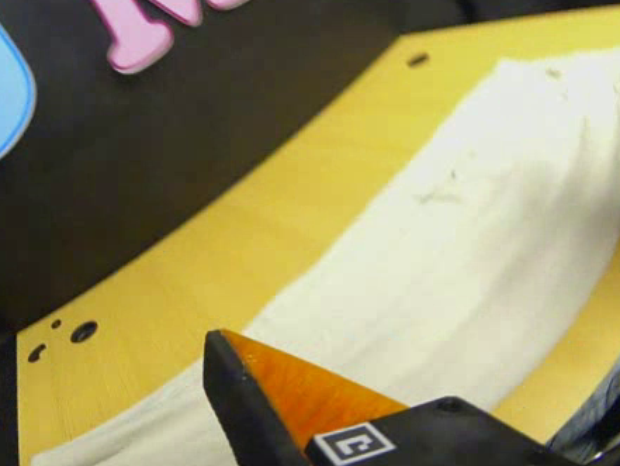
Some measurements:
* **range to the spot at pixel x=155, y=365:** 542 millimeters
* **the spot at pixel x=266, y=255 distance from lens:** 671 millimeters
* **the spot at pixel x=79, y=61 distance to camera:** 530 millimeters
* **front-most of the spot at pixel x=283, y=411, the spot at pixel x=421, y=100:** the spot at pixel x=283, y=411
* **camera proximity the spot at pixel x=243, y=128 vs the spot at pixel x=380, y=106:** the spot at pixel x=243, y=128
